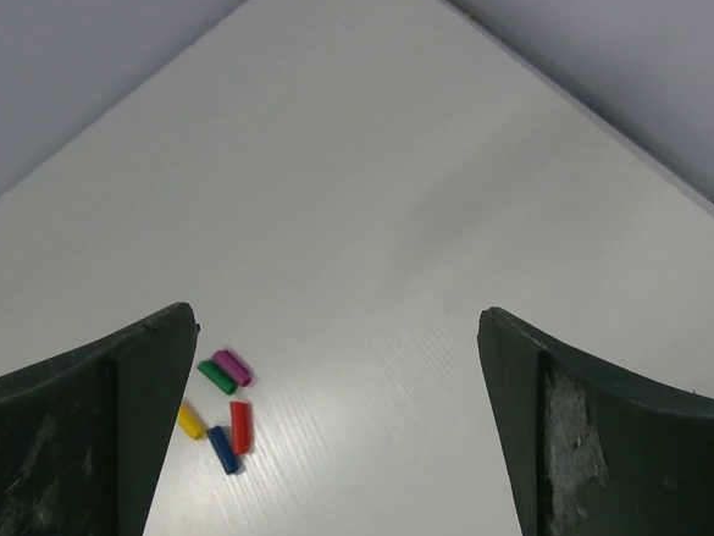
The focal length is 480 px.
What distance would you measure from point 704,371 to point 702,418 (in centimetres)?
30.5

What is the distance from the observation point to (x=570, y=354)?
10.1cm

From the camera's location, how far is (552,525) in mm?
97

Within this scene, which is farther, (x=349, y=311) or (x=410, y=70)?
(x=410, y=70)

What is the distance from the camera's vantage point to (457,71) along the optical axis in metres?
0.446

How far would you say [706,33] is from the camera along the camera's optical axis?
0.299 meters

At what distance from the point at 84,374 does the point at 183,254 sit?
0.413 meters

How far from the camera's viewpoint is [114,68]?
58.7 centimetres

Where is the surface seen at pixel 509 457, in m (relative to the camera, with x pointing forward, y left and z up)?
(0.121, -0.038, -0.048)

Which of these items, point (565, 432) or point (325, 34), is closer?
point (565, 432)

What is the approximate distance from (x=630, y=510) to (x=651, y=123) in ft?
1.318

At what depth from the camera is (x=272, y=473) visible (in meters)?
0.374

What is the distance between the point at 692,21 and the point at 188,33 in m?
0.544

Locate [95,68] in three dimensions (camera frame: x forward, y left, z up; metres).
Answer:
(0.576, 0.321, 0.244)

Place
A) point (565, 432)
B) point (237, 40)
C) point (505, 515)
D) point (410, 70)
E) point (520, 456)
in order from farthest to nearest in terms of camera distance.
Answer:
1. point (237, 40)
2. point (410, 70)
3. point (505, 515)
4. point (520, 456)
5. point (565, 432)

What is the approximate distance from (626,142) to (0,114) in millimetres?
671

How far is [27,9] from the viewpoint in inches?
19.53

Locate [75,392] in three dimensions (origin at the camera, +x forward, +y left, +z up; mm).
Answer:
(85, 51, -22)

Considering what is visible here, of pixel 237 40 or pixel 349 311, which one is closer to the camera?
pixel 349 311

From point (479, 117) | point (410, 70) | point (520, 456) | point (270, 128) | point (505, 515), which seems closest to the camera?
point (520, 456)

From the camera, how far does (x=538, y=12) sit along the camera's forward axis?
0.437 m

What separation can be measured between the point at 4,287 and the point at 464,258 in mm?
535

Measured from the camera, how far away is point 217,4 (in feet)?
1.945
